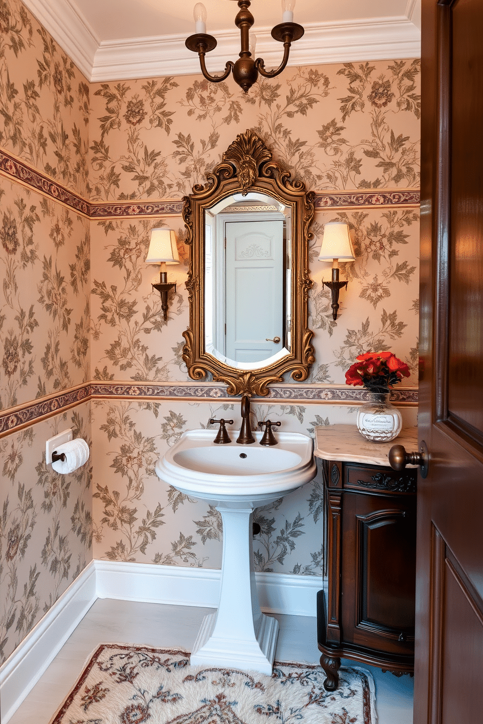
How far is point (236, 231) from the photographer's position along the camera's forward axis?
90.1 inches

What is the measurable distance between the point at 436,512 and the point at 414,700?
50cm

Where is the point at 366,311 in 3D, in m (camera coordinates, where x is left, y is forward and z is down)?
(-0.57, 2.27, -0.23)

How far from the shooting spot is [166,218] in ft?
7.80

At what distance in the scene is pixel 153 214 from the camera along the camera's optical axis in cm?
238

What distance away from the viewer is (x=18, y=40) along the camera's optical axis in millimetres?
1770

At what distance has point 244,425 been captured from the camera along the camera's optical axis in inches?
88.0

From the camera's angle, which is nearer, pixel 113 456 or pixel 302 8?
pixel 302 8

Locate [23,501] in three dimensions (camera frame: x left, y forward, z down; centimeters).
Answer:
(82, 188, 53)

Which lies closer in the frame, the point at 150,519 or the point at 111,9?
the point at 111,9

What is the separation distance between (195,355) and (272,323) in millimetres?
400

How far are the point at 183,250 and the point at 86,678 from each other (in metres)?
1.84

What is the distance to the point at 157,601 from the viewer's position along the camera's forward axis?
249 centimetres

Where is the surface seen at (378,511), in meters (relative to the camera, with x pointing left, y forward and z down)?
(-0.50, 1.80, 0.54)

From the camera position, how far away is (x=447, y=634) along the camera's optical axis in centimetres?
87

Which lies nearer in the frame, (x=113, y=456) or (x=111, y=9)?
(x=111, y=9)

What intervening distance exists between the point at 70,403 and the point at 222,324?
787 millimetres

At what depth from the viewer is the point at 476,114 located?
2.38 feet

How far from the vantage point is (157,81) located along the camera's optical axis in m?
2.34

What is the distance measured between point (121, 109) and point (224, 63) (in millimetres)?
535

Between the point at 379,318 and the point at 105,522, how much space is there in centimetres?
170
